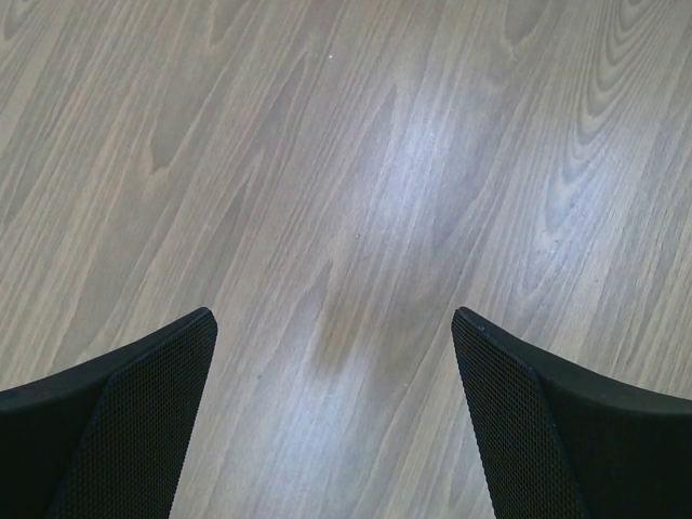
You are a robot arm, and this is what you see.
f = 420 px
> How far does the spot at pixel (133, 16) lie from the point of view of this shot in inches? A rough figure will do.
13 inches
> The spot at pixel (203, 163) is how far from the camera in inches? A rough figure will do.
12 inches
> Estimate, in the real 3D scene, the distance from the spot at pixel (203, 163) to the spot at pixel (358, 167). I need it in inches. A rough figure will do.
5 inches
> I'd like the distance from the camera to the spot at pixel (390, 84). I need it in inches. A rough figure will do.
12 inches
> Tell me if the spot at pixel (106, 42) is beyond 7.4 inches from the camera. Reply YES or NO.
YES
